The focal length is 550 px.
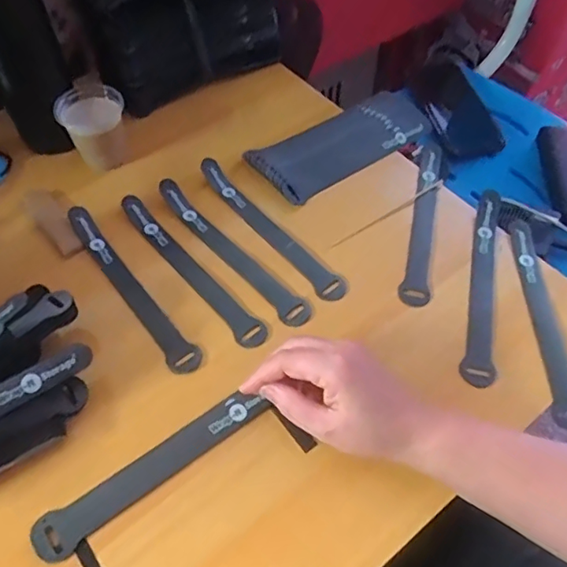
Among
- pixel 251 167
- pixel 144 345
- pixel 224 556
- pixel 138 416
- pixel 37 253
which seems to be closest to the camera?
pixel 224 556

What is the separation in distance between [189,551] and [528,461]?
23.4 centimetres

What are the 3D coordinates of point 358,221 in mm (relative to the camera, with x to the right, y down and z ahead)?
(72, -59, 526)

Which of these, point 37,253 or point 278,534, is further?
point 37,253

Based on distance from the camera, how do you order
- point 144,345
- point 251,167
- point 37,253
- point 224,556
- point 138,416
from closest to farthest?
point 224,556 < point 138,416 < point 144,345 < point 37,253 < point 251,167

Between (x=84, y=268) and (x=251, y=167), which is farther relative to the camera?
(x=251, y=167)

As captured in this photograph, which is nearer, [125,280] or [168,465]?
[168,465]

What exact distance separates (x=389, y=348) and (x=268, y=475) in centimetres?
14.5

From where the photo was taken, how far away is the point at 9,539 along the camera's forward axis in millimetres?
366

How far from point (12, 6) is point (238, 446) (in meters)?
0.46

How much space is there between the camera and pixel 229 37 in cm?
68.9

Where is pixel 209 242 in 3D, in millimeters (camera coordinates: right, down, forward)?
(-70, -38, 522)

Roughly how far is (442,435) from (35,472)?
0.942 feet

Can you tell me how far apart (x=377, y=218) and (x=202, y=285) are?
0.592ft

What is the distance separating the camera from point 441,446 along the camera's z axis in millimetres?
371

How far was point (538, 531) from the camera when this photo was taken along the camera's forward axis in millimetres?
361

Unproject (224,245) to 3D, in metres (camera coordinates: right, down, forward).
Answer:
(-0.056, -0.036, 0.518)

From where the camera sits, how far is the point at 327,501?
0.38 metres

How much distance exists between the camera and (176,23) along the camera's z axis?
2.099ft

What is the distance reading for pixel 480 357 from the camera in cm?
45.0

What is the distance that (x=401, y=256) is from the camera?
501mm

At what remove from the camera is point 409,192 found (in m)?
0.56

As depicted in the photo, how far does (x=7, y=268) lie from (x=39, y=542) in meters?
0.25
